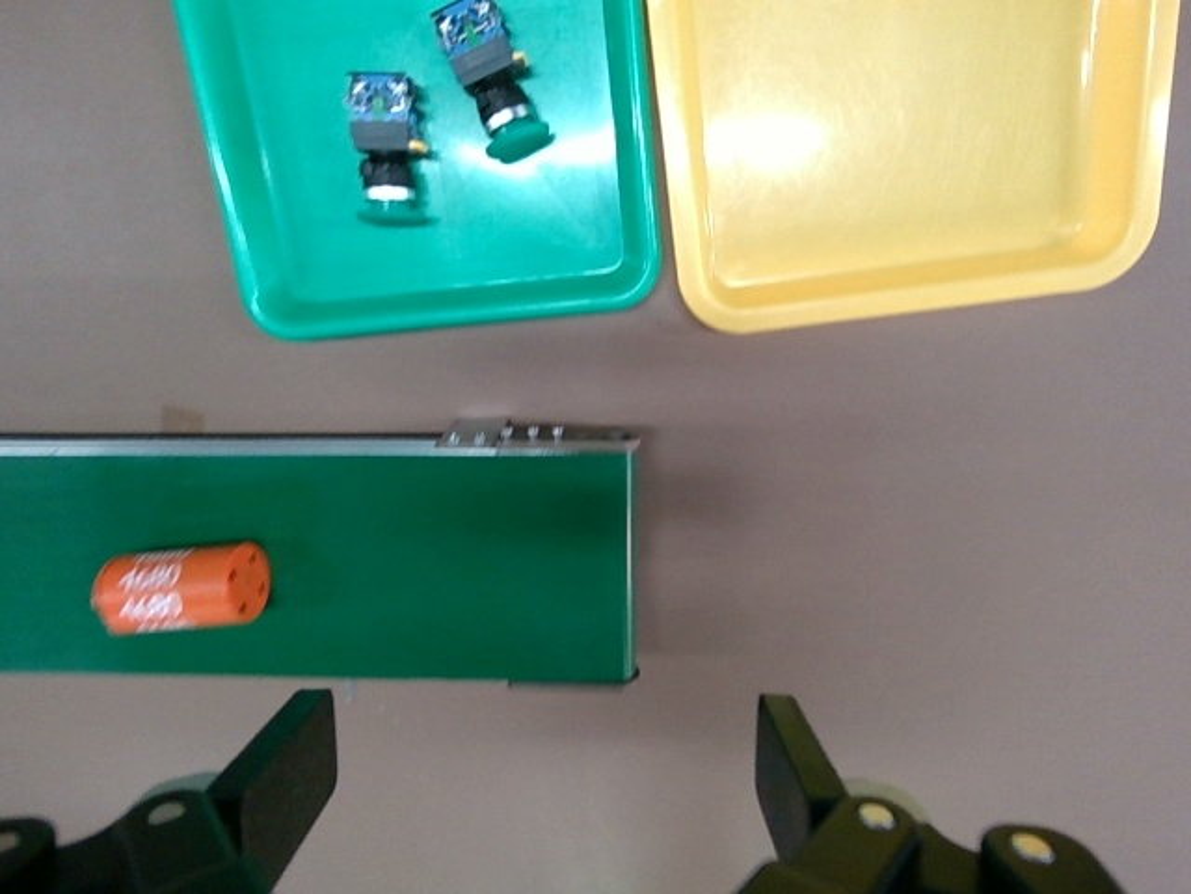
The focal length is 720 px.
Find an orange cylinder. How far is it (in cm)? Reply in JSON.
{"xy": [205, 585], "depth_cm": 40.6}
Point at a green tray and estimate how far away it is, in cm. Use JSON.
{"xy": [548, 233], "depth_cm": 43.5}
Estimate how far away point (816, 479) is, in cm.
47.4
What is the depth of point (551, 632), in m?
0.437
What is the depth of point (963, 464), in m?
0.466
